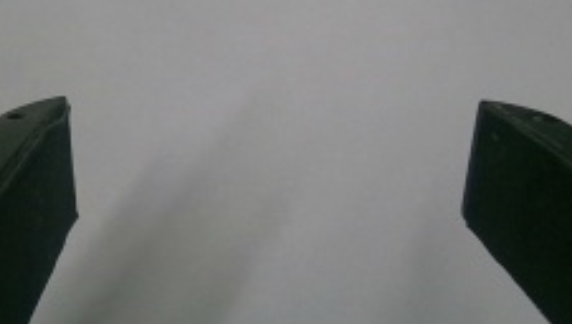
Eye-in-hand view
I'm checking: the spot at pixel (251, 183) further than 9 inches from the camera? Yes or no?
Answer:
No.
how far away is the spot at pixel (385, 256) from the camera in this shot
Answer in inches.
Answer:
6.2
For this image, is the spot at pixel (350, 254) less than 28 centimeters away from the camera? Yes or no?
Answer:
Yes.
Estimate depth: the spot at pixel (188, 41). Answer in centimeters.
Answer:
16.2
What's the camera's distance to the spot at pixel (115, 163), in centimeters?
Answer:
14.1
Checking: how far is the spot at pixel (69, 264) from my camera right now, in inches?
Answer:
5.1
